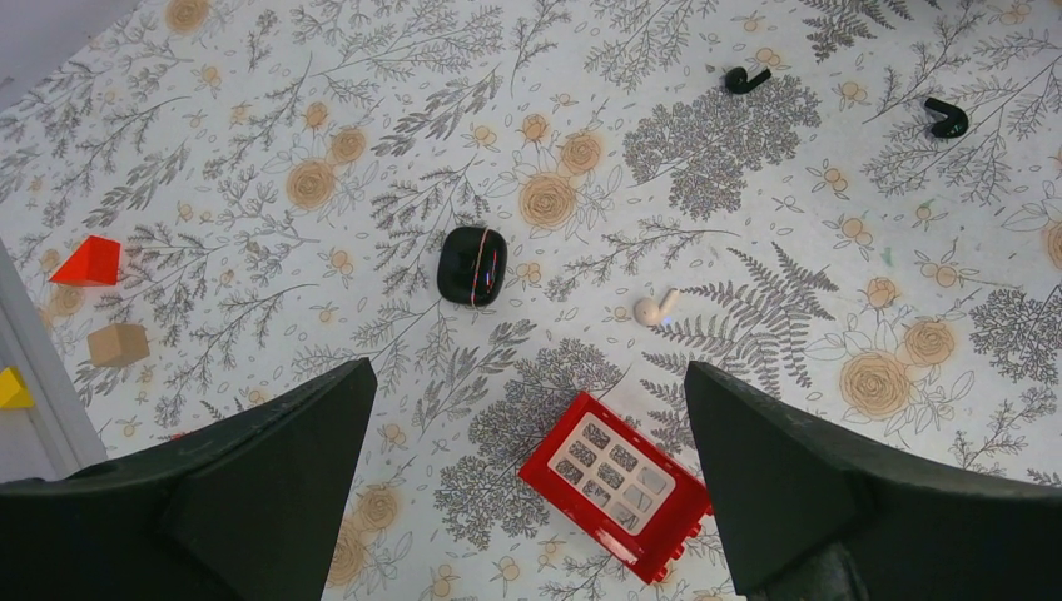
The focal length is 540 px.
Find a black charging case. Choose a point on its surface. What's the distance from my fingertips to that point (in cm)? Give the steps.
Where the fingertips would meet: pixel (525, 374), depth ≈ 14.9 cm
Black charging case: pixel (472, 264), depth ≈ 35.2 cm
Forward = object depth - fingertip depth = 35.2 - 14.9 = 20.3 cm
Right of the fingertips ≈ -3.7 cm
Down from the fingertips ≈ -4.6 cm
Total distance = √(forward² + right² + down²) = √(20.3² + (-3.7)² + (-4.6)²) = 21.1 cm
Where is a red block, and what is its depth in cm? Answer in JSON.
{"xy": [616, 482], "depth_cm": 33.9}
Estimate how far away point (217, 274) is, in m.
0.41
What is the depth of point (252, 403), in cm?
38.8
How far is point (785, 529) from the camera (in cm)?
8.9
